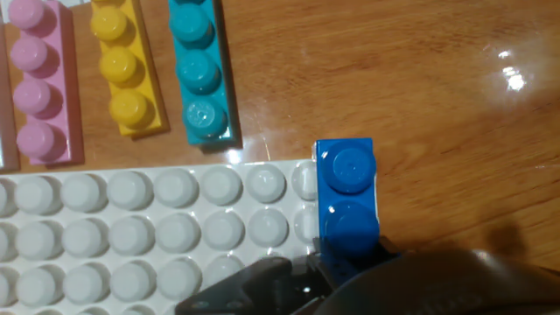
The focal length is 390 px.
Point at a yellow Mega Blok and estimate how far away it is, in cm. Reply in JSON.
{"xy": [136, 110], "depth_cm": 27.7}
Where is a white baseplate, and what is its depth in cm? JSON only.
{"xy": [230, 227], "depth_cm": 27.3}
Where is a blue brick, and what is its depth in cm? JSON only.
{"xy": [203, 69], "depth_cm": 25.9}
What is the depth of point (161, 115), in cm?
30.1
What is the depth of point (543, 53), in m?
0.32
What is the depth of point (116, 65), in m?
0.28
